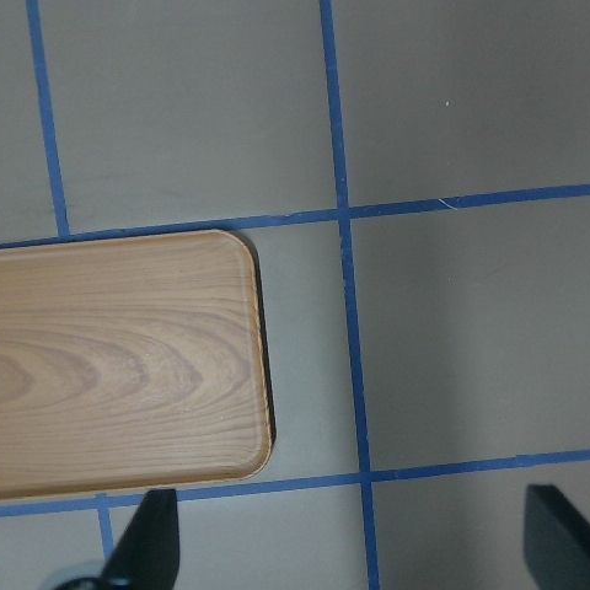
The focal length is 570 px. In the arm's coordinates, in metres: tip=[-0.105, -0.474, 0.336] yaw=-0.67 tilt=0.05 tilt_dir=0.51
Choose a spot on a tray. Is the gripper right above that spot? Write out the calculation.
Tray: pixel (85, 365)
Where the gripper would land: (313, 334)
Gap right in the picture ≈ -0.203 m
Gap up in the picture ≈ -0.023 m
Picture right, in the arm's axes = (cos(yaw), sin(yaw)) = (cos(-0.67), sin(-0.67)) = (0.784, -0.621)
Picture up, in the arm's axes = (-sin(yaw), cos(yaw)) = (0.621, 0.784)
Move = gap right × picture right + gap up × picture up = -0.203 × (0.784, -0.621) + (-0.023) × (0.621, 0.784) = (-0.173, 0.108) m
New position = tip + move = (-0.105, -0.474) + (-0.173, 0.108) = (-0.278, -0.366) m
Distance to move = √((-0.173)² + 0.108²) = 0.204 m
Lined up (within 0.02 m)? 0.204 ≥ 0.02, so no
